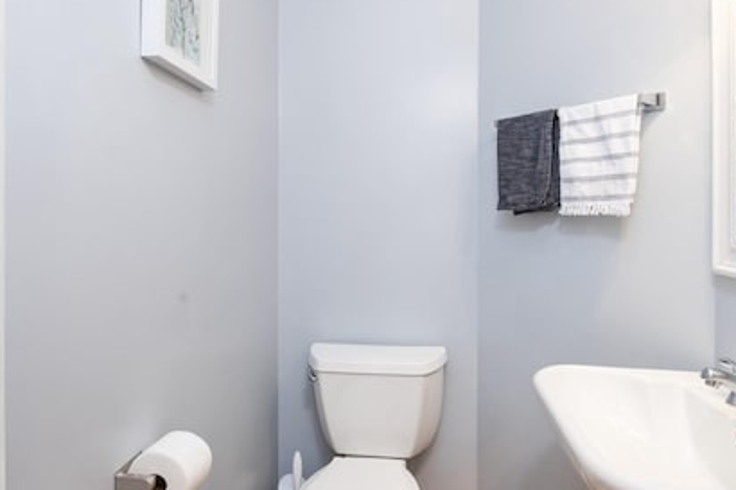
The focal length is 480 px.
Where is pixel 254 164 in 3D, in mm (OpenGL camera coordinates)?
(-381, 273, -1563)

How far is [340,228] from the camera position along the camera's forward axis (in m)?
1.80

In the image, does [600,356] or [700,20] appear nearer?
[700,20]

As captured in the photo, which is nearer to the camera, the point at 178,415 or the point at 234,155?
the point at 178,415

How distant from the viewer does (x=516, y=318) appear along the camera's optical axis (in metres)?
1.63

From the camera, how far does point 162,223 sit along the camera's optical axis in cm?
100

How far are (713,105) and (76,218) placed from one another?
1.40 metres

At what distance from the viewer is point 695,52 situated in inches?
47.1

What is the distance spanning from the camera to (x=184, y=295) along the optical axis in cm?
110

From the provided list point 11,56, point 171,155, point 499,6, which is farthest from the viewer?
point 499,6

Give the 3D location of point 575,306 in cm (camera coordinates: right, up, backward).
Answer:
(63, -18, -146)

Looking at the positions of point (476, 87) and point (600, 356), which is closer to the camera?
point (600, 356)

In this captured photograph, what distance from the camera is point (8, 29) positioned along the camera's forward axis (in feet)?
1.99

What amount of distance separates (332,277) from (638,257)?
1.01 m

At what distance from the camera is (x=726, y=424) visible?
96 cm

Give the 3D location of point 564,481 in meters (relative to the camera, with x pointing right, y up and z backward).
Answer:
(0.60, -0.72, -1.51)

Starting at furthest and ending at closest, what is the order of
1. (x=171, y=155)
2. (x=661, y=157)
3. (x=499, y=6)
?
(x=499, y=6) > (x=661, y=157) > (x=171, y=155)

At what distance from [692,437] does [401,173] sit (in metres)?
1.14

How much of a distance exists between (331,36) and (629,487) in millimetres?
1649

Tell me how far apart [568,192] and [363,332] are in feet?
2.86

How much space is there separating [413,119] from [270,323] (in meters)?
0.92

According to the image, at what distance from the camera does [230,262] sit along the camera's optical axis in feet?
4.51

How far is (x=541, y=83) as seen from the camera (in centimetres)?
153
